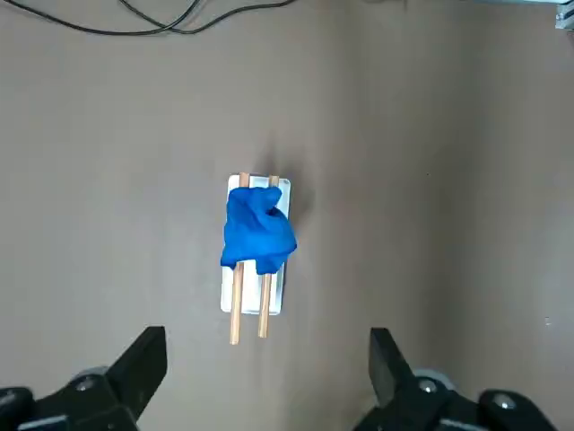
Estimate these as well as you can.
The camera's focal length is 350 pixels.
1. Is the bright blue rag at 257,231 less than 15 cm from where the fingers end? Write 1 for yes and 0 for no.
0
